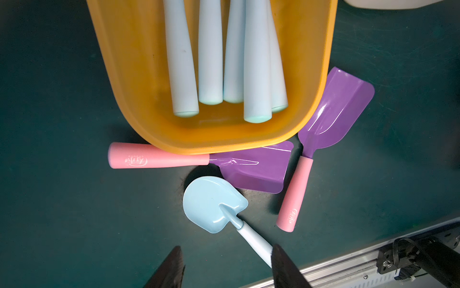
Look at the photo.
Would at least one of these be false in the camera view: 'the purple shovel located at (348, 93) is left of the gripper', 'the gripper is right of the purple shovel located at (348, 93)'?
yes
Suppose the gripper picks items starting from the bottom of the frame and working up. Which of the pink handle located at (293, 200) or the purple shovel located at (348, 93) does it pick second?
the purple shovel
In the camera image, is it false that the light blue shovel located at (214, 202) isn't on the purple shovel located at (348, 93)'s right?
no
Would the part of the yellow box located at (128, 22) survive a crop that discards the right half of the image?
yes
